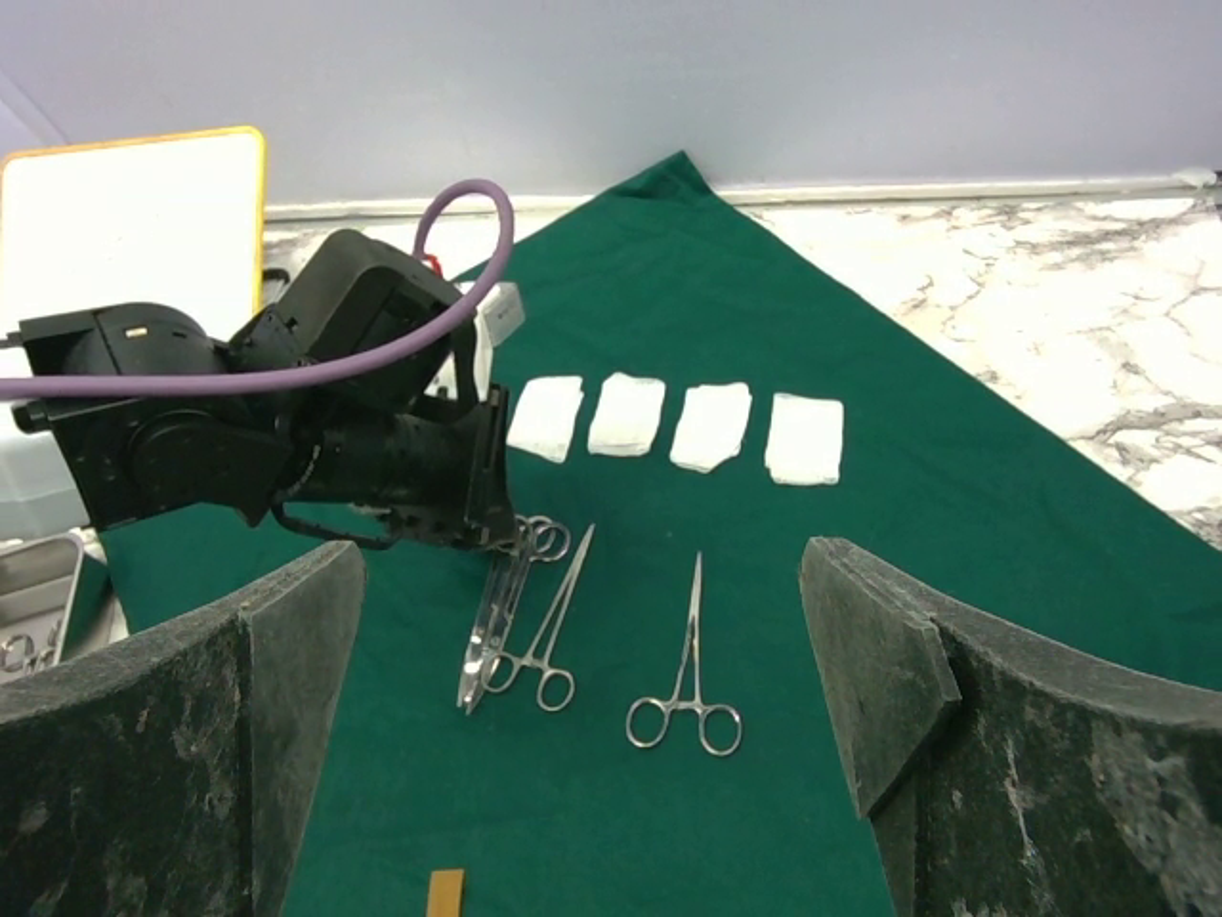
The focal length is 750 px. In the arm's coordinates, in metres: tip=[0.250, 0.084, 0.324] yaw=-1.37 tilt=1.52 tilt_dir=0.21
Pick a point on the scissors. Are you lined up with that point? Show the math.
Scissors: pixel (673, 705)
Going straight down, the gripper lands at: (711, 836)
Error right in the picture: about -0.015 m
Error up in the picture: about 0.070 m
Picture right, in the arm's axes = (cos(yaw), sin(yaw)) = (cos(-1.37), sin(-1.37)) = (0.199, -0.980)
Picture up, in the arm's axes = (-sin(yaw), cos(yaw)) = (0.980, 0.199)
Move = error right * picture right + error up * picture up = -0.015 * (0.199, -0.980) + 0.070 * (0.980, 0.199) = (0.066, 0.029) m
Target = tip + move = (0.250, 0.084) + (0.066, 0.029) = (0.316, 0.113) m
Length of the move = sqrt(0.066^2 + 0.029^2) = 0.072 m
Lined up (within 0.02 m)? 0.072 >= 0.02, so no
